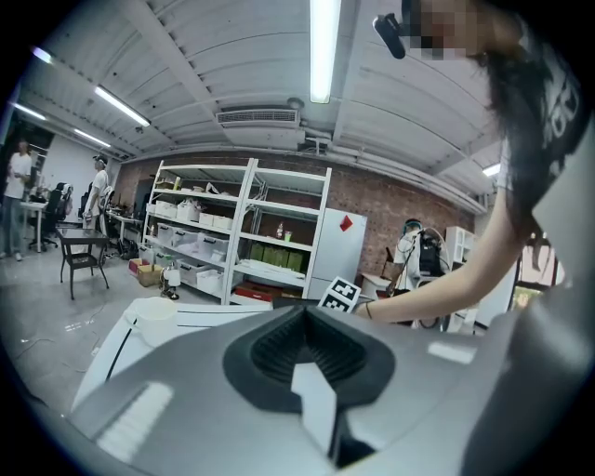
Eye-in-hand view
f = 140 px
Comparing how far the spot at (x=339, y=301) and the spot at (x=255, y=257) are from the camera, the farther is the spot at (x=255, y=257).
The spot at (x=220, y=203) is at a depth of 2.23 m.
The camera sees the spot at (x=213, y=236) at a depth of 1.95 m.
The spot at (x=182, y=169) has a depth from the camera of 1.83 m.
The depth of the spot at (x=273, y=204) is 1.63 m.
The distance from the camera to the spot at (x=184, y=147) comes out to 2.42 m.
The spot at (x=213, y=236) and the spot at (x=255, y=257) are 0.76 m apart.
A string stretched from the spot at (x=273, y=204) to the spot at (x=220, y=203) would measure 1.25 m.
